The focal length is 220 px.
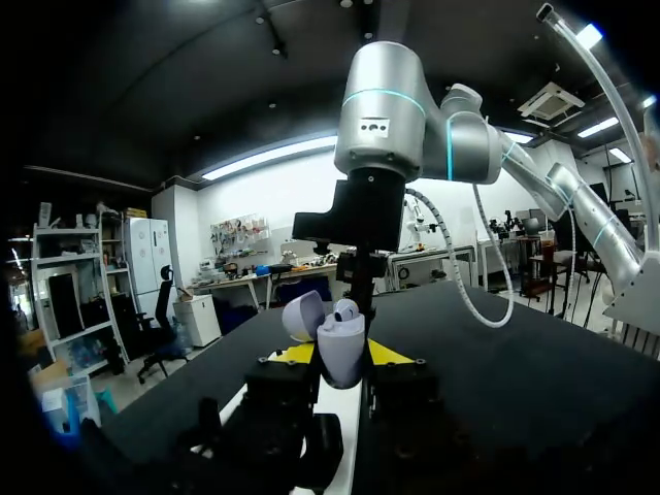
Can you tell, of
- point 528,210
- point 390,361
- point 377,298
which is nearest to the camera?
point 390,361

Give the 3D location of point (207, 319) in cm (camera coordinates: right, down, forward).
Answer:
(-175.4, 76.0, 230.2)

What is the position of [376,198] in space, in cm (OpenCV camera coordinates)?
(2.8, -5.5, 18.9)

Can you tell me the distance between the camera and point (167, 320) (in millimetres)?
1677

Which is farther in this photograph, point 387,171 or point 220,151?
point 220,151

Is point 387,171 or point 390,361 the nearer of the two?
point 390,361

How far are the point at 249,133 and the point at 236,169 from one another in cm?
61.8

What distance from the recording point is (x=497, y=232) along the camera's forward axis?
245.6 cm

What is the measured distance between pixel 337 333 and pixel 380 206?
0.12 meters

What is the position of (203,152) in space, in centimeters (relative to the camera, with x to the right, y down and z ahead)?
(-241.9, -183.6, 280.0)

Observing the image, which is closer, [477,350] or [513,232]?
[477,350]

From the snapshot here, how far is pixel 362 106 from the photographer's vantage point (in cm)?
17.6

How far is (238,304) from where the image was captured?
3035mm

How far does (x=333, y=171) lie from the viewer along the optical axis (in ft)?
10.34

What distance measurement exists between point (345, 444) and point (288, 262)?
3.04 meters

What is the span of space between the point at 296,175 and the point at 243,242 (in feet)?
4.44

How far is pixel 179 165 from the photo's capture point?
281.4 cm

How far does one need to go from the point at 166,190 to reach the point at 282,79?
2.66m

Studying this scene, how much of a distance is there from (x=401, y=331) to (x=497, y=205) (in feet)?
11.69

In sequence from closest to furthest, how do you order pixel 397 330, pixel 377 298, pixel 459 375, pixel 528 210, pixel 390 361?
1. pixel 390 361
2. pixel 459 375
3. pixel 397 330
4. pixel 377 298
5. pixel 528 210

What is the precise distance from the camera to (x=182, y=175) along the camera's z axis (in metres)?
2.83

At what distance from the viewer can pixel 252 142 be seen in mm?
2790

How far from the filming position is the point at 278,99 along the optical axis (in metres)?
2.45
